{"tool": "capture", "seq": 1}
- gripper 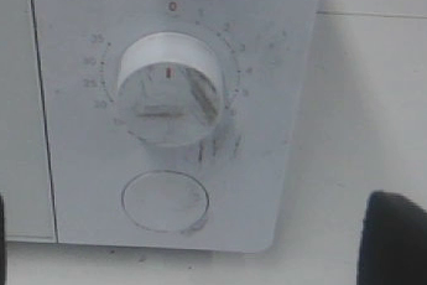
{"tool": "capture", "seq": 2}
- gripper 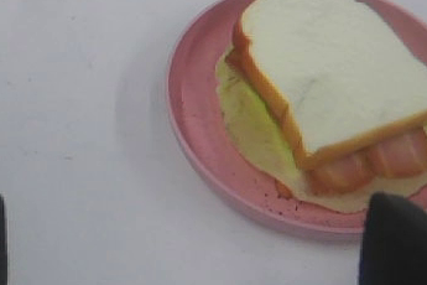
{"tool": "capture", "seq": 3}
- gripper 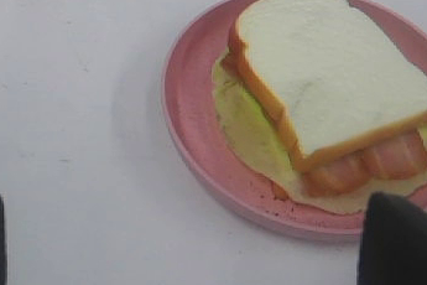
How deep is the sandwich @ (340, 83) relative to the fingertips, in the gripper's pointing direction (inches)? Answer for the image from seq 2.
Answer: 10.3 in
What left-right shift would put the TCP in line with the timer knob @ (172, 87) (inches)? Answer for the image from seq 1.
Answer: 0.1 in to the left
